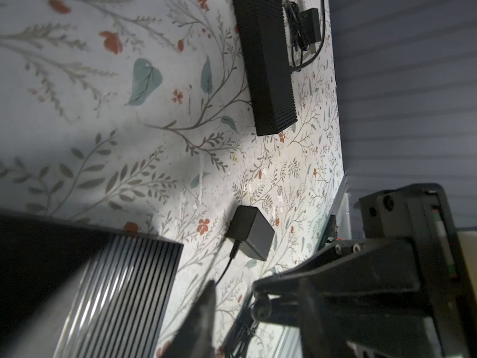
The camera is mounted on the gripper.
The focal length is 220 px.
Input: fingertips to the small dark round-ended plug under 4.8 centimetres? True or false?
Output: true
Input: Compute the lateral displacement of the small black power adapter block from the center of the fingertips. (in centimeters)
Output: 0.3 centimetres to the left
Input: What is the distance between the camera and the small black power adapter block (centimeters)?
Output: about 20.8 centimetres
